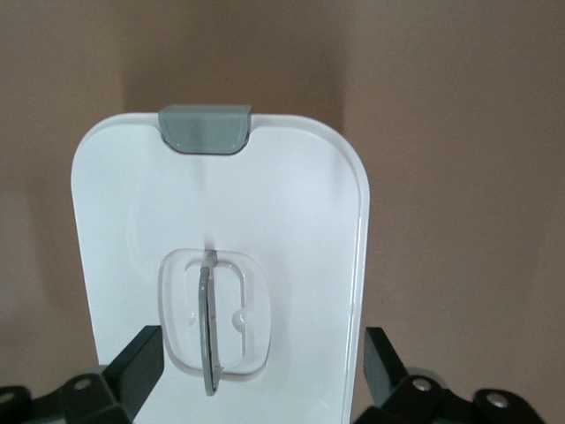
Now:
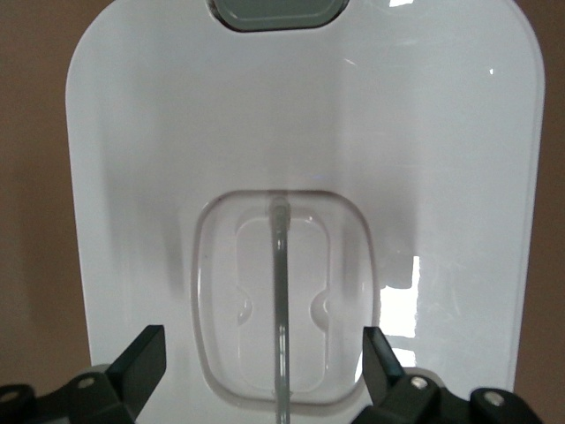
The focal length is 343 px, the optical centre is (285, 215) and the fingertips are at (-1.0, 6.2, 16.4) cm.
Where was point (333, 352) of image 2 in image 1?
[248, 345]
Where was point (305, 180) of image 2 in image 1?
[226, 245]
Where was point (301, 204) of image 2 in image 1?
[224, 257]
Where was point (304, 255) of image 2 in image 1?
[227, 288]
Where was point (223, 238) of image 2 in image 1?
[177, 274]
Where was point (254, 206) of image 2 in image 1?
[196, 256]
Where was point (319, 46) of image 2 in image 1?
[230, 166]
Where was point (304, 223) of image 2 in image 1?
[226, 269]
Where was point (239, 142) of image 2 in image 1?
[184, 220]
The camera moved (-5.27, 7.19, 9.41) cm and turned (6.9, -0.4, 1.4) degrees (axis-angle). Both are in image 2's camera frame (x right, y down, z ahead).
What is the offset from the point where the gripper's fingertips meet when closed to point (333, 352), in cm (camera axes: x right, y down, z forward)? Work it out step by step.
Match in image 1: (248, 345)
Lens distortion: small
Corrected for the turn = (248, 345) rotated by (-6.9, 0.4, -1.4) degrees = (252, 396)
Parallax in x = 252 - 333 = -81 px
Pixels from centre = 252 - 285 = -33 px
Depth = (focal length × move right - pixels from centre × move ahead) / parallax = (343 × (-5.27) - (-33) × 9.41) / (-81) = (-1807.61 - (-310.53)) / (-81) = -1497.08 / (-81) = 18.5 cm
Right of the camera = (x - centre x) × depth / focal length = (333 - 285) × 18.5 / 343 = 2.6 cm
Down from the camera = (y - centre y) × depth / focal length = (352 - 215) × 18.5 / 343 = 7.4 cm
From the fingertips = (right, down, depth) - fingertips = (2.6, 7.4, 18.5) - (-1.0, 6.2, 16.4) = (3.6, 1.2, 2.1) cm
Between the fingers? no
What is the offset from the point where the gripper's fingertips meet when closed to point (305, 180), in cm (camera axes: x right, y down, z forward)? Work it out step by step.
Match in image 1: (226, 245)
Lens distortion: small
Corrected for the turn = (226, 245) rotated by (-6.9, 0.4, -1.4) degrees = (229, 289)
Parallax in y = 289 - 180 = 109 px
Pixels from centre = 289 - 215 = 74 px
Depth = (focal length × move down - pixels from centre × move ahead) / parallax = (343 × 7.19 - 74 × 9.41) / 109 = (2466.17 - 696.34) / 109 = 1769.83 / 109 = 16.2 cm
Right of the camera = (x - centre x) × depth / focal length = (305 - 285) × 16.2 / 343 = 0.9 cm
Down from the camera = (y - centre y) × depth / focal length = (180 - 215) × 16.2 / 343 = -1.7 cm
From the fingertips = (right, down, depth) - fingertips = (0.9, -1.7, 16.2) - (-1.0, 6.2, 16.4) = (1.9, -7.9, -0.2) cm
Between the fingers? no
